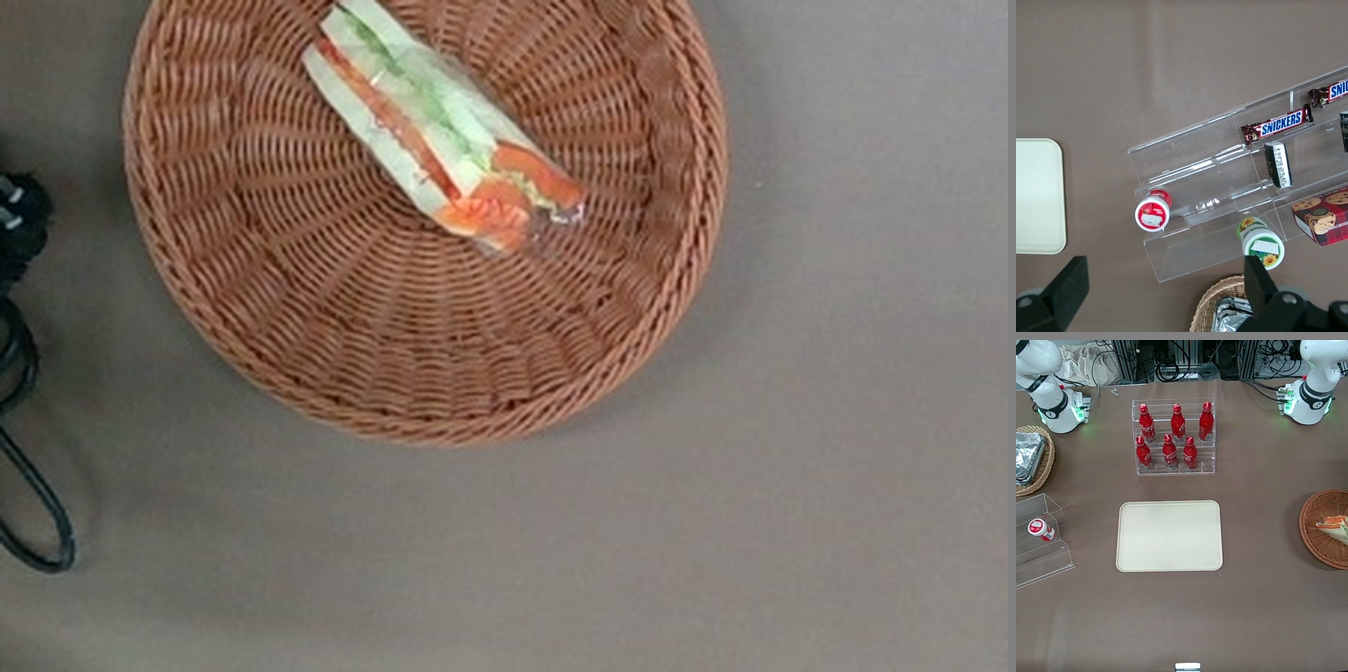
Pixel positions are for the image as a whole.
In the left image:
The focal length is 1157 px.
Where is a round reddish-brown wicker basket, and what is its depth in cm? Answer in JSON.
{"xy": [218, 277], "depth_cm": 58.6}
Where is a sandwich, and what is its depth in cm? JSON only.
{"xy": [442, 123], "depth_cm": 49.8}
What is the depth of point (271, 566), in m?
0.673
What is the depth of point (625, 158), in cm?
59.8
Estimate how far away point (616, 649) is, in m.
0.689
